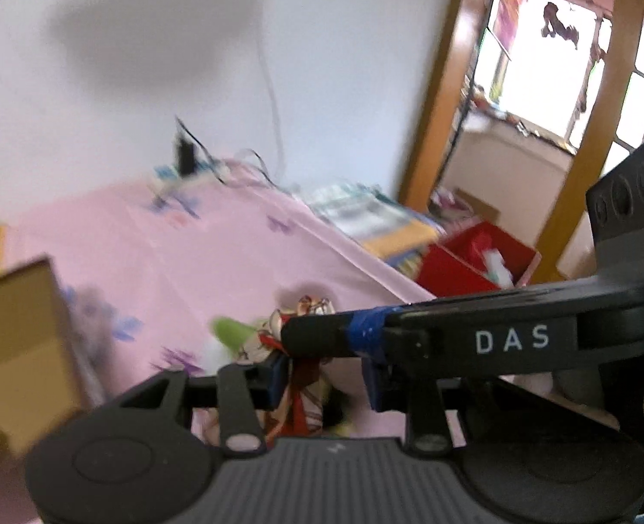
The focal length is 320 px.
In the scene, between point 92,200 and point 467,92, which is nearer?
point 92,200

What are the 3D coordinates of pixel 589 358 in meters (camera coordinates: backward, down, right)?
(-0.045, 0.019, 0.052)

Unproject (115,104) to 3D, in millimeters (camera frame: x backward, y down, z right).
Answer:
(-487, -315, -416)

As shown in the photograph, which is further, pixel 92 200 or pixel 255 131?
pixel 255 131

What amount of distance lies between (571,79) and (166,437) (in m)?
2.55

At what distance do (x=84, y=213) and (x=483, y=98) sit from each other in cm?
194.7

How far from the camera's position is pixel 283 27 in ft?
2.11

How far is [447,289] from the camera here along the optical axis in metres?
0.57

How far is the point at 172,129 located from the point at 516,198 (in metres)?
2.31

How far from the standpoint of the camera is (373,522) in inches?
1.45

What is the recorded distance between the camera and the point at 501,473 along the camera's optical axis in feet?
0.14

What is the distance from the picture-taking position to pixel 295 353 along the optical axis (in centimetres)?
11.6

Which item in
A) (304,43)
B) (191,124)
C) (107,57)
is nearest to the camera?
(107,57)

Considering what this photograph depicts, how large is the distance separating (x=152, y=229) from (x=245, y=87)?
43.6cm

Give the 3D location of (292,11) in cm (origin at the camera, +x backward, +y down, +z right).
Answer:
(-62.8, -63.2, -8.2)

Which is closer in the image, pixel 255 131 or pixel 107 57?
pixel 107 57

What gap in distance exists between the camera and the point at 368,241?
0.72 m

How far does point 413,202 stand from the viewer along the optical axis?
1.55 metres

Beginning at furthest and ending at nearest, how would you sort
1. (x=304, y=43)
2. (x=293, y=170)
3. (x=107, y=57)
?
(x=293, y=170), (x=304, y=43), (x=107, y=57)

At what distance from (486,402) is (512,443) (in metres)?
0.02

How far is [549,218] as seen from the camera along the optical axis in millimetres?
1116

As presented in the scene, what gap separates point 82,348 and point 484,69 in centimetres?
241.5

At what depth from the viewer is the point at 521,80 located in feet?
5.61
